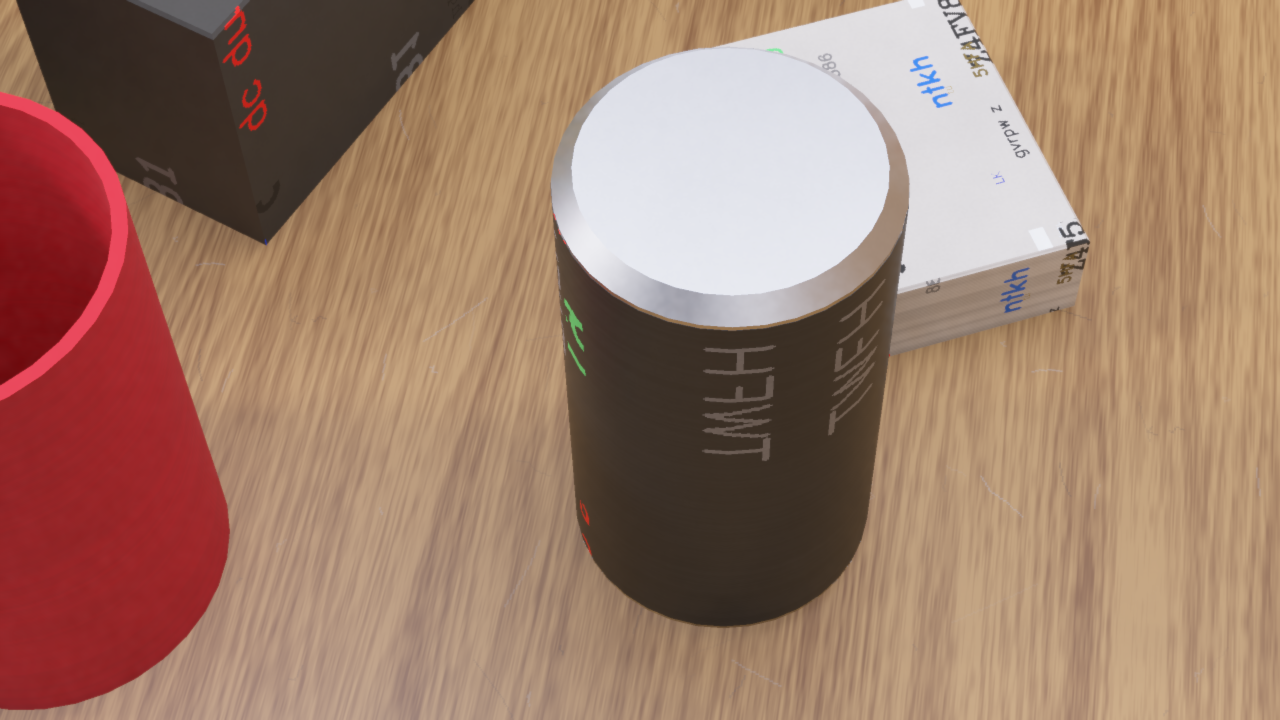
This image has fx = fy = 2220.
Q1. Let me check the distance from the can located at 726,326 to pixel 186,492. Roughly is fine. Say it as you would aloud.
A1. One hundred thirty-seven millimetres

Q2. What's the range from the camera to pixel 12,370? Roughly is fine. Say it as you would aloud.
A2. Five hundred seven millimetres

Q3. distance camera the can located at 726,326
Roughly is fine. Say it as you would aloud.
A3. Three hundred ninety millimetres

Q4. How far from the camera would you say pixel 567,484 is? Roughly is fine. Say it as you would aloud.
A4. Five hundred ten millimetres

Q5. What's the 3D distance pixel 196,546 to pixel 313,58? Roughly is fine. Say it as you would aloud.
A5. One hundred twenty-five millimetres

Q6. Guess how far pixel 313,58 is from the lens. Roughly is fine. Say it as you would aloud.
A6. Five hundred thirty millimetres

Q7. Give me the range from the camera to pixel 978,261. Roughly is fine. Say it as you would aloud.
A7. Five hundred ten millimetres

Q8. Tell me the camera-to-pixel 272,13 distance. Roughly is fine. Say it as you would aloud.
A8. Five hundred five millimetres

